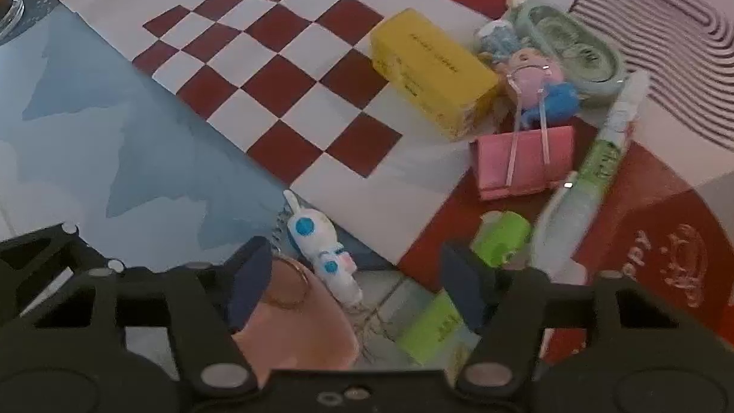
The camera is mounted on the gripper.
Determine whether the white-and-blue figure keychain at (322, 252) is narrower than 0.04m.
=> Yes
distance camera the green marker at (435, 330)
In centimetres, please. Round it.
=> 17cm
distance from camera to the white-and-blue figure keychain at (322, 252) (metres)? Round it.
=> 0.18m
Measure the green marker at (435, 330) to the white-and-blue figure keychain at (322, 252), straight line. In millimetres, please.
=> 58mm
